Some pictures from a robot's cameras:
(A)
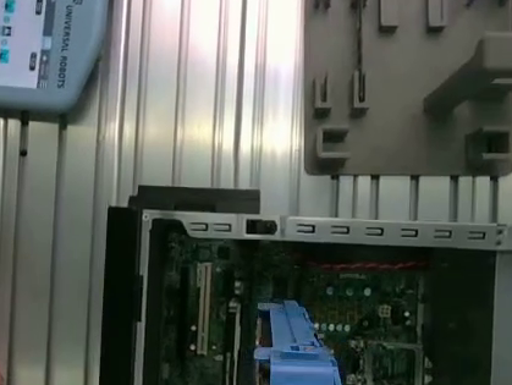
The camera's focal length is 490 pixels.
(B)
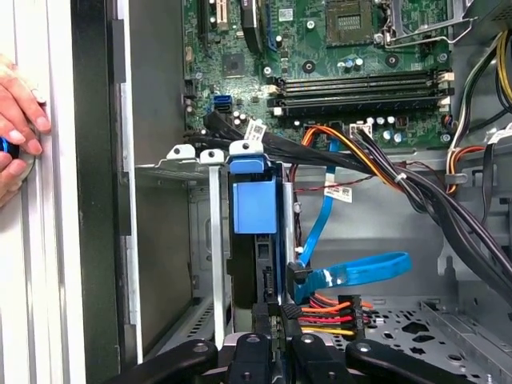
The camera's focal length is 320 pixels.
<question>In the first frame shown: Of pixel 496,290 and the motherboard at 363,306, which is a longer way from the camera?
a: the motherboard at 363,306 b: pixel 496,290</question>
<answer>a</answer>
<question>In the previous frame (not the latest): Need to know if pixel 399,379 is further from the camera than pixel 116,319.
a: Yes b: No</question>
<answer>a</answer>
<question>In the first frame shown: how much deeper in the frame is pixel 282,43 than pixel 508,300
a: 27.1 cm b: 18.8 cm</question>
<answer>b</answer>
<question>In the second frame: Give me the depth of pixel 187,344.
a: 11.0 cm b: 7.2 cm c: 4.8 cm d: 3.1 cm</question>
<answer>a</answer>
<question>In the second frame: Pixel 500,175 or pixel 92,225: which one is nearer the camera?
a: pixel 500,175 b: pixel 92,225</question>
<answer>b</answer>
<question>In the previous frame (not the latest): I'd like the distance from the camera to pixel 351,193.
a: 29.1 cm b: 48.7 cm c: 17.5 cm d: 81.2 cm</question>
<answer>b</answer>
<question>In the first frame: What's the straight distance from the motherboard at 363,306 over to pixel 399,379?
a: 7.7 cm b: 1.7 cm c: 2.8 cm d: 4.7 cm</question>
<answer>a</answer>
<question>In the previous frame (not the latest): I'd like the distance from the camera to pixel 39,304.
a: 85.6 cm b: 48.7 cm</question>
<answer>b</answer>
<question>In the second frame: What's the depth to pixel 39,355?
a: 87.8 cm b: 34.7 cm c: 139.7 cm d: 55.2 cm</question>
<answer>b</answer>
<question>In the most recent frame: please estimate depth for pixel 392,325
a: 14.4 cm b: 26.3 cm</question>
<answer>b</answer>
